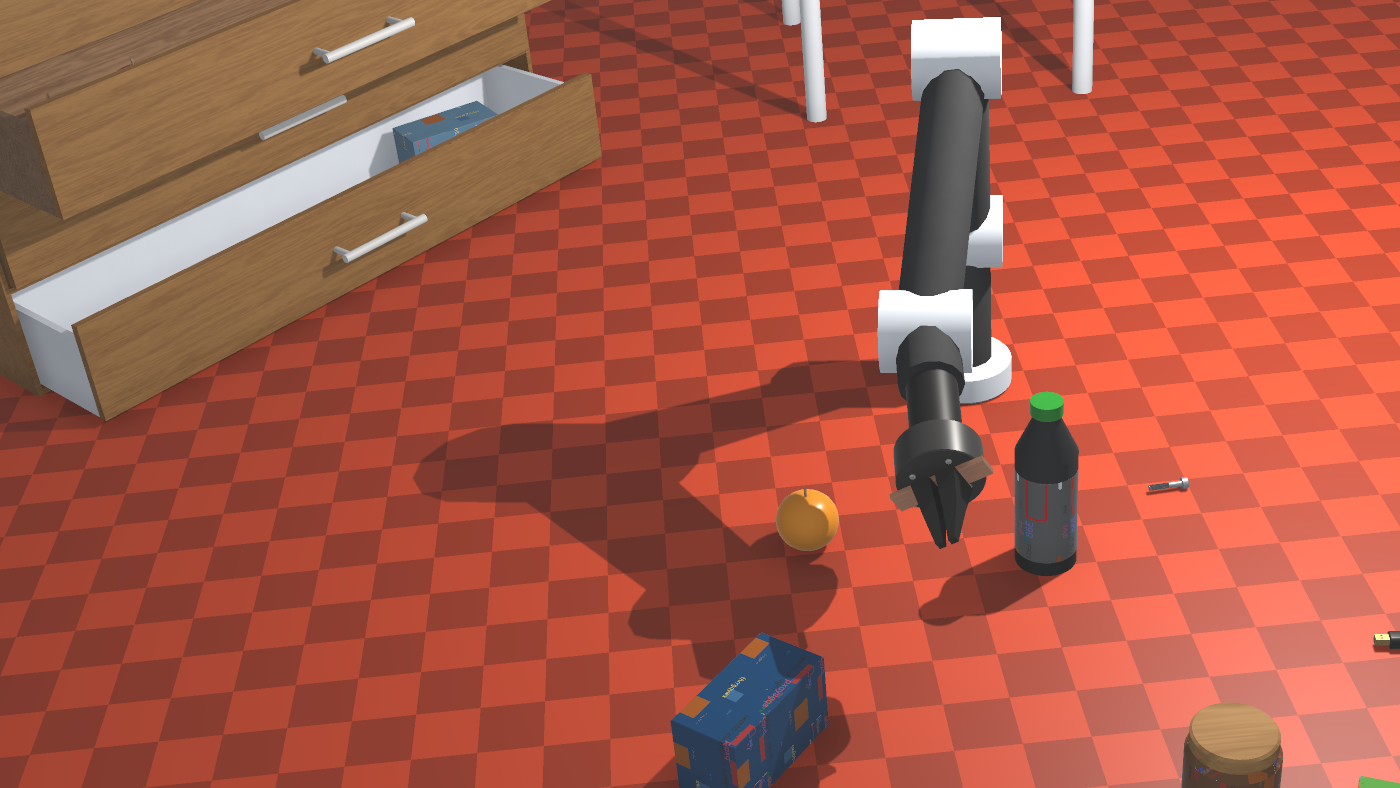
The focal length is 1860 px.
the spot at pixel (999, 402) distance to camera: 1.99 m.
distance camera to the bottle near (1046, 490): 1.68 m.
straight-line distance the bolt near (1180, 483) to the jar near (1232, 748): 0.51 m.
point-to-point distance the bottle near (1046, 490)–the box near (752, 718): 0.37 m.
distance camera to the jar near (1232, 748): 1.35 m.
